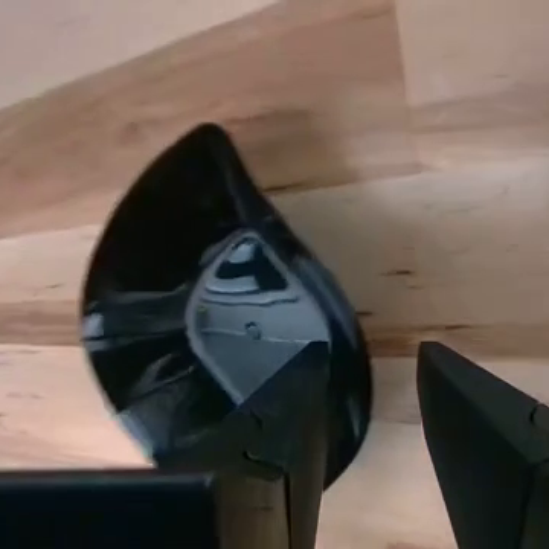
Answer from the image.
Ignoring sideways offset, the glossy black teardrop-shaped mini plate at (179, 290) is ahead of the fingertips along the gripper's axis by 0.016 m.
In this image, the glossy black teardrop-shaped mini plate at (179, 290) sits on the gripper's left.
